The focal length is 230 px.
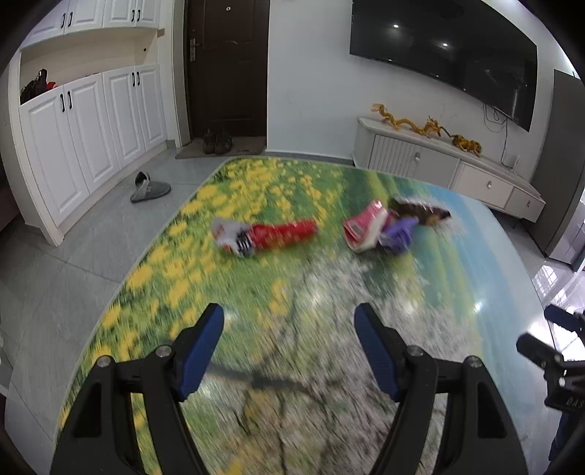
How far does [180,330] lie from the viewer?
0.166 metres

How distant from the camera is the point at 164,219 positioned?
1042mm

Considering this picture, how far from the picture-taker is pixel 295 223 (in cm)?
24.0

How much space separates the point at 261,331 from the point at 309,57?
1477 millimetres

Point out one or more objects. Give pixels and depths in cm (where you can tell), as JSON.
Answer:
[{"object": "brown snack bag", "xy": [420, 212], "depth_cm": 27.0}, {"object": "crumpled purple wrapper", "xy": [398, 232], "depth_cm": 21.6}, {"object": "grey slipper", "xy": [150, 186], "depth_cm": 116.7}, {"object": "wall TV", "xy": [446, 51]}, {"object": "pink packet", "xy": [365, 227], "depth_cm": 23.5}]

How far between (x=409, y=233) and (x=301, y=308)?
138mm

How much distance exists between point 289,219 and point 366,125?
1.049 meters

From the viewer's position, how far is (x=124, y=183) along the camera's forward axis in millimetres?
1378

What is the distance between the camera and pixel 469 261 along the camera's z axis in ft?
0.773

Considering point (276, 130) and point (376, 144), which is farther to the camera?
point (276, 130)

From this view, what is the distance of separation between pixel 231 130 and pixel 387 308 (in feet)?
7.385

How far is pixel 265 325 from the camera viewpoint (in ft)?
0.581

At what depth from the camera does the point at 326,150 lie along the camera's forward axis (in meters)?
1.431

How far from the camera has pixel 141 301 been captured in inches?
7.18

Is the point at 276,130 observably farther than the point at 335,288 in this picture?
Yes

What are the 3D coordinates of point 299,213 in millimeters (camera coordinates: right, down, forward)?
(13, -43, 292)

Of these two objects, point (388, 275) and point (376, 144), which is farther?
point (376, 144)

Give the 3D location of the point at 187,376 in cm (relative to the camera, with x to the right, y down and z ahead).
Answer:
(-3.6, 4.6, 6.4)
